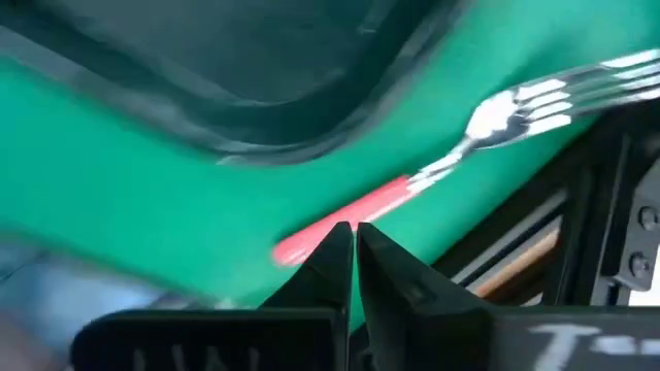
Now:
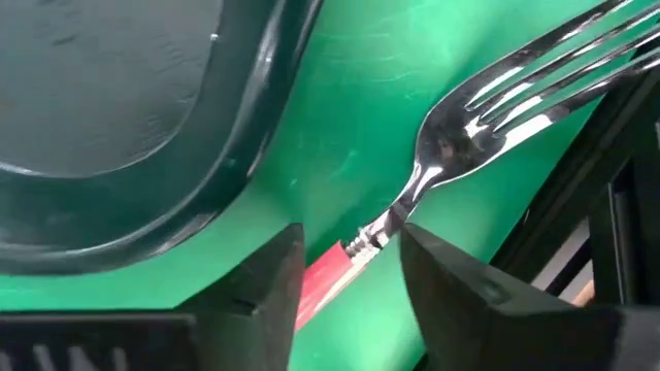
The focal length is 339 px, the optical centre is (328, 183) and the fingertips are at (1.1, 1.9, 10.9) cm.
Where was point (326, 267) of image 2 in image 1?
[391, 190]
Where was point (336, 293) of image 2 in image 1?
[394, 207]
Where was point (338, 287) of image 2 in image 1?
[396, 203]
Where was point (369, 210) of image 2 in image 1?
[428, 157]
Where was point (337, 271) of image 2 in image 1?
[397, 194]
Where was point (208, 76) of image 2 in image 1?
[365, 56]
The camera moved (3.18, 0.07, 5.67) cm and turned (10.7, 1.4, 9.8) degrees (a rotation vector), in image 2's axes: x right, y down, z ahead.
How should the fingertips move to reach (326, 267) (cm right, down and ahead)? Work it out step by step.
Same point in image 1: (391, 190)
Lens distortion: small
With the camera's turn undone = (391, 190) rotated by (-10.7, -1.4, -9.8) degrees = (389, 243)
Shift in x = 389 - 326 = 63 px
Pixels from centre = 389 - 328 = 61 px
Depth = (focal length * move right - pixels from centre * move ahead) / shift = (339 * 3.18 - 61 * 5.67) / 63 = (1078.02 - 345.87) / 63 = 732.15 / 63 = 11.6 cm
Right of the camera = (x - centre x) * depth / focal length = (326 - 328) * 11.6 / 339 = -0.1 cm
Down from the camera = (y - centre y) * depth / focal length = (267 - 183) * 11.6 / 339 = 2.9 cm
Offset = (right, down, depth) - fingertips = (-0.1, 2.9, 11.6) - (1.1, 1.9, 10.9) = (-1.2, 1.0, 0.7) cm
If I closed now, would that point be between the fingertips? maybe
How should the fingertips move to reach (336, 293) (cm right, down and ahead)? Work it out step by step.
Same point in image 1: (394, 207)
Lens distortion: small
With the camera's turn undone = (394, 207) rotated by (-10.7, -1.4, -9.8) degrees = (396, 260)
Shift in x = 396 - 336 = 60 px
Pixels from centre = 396 - 328 = 68 px
Depth = (focal length * move right - pixels from centre * move ahead) / shift = (339 * 3.18 - 68 * 5.67) / 60 = (1078.02 - 385.56) / 60 = 692.46 / 60 = 11.5 cm
Right of the camera = (x - centre x) * depth / focal length = (336 - 328) * 11.5 / 339 = 0.3 cm
Down from the camera = (y - centre y) * depth / focal length = (293 - 183) * 11.5 / 339 = 3.7 cm
Offset = (right, down, depth) - fingertips = (0.3, 3.7, 11.5) - (1.1, 1.9, 10.9) = (-0.8, 1.8, 0.6) cm
If I closed now, would that point be between the fingertips? no
